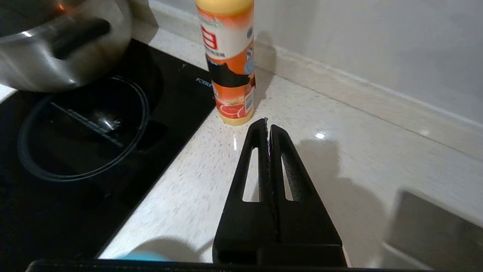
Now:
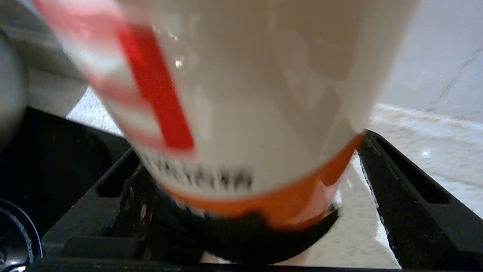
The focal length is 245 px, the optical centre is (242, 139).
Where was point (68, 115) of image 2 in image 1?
[149, 44]
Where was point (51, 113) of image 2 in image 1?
[141, 41]
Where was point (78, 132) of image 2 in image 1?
[156, 53]
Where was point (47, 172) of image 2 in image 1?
[143, 70]
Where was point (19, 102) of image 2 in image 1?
[130, 35]
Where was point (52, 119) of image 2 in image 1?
[142, 45]
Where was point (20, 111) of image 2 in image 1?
[129, 38]
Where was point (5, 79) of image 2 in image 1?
[128, 21]
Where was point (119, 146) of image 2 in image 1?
[177, 63]
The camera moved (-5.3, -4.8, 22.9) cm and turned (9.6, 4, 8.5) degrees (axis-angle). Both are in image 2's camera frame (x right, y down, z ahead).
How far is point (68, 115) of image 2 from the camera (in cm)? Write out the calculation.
In image 1: (149, 44)
Lens distortion: small
Without the rotation = (149, 44) rotated by (-9.6, -4, -8.5) degrees = (124, 102)
Parallax in x = 124 − 68 = 56 px
Pixels from centre = 124 − 242 = -118 px
Depth = (focal length × move right − pixels from centre × move ahead) ÷ parallax = (245 × (-5.3) − (-118) × 22.9) ÷ 56 = (-1298.5 − (-2702.2)) ÷ 56 = 1403.7 ÷ 56 = 25.1 cm
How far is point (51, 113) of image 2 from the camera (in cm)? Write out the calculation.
In image 1: (141, 41)
Lens distortion: small
Without the rotation = (141, 41) rotated by (-9.6, -4, -8.5) degrees = (115, 100)
Parallax in x = 115 − 51 = 64 px
Pixels from centre = 115 − 242 = -127 px
Depth = (focal length × move right − pixels from centre × move ahead) ÷ parallax = (245 × (-5.3) − (-127) × 22.9) ÷ 64 = (-1298.5 − (-2908.3)) ÷ 64 = 1609.8 ÷ 64 = 25.2 cm
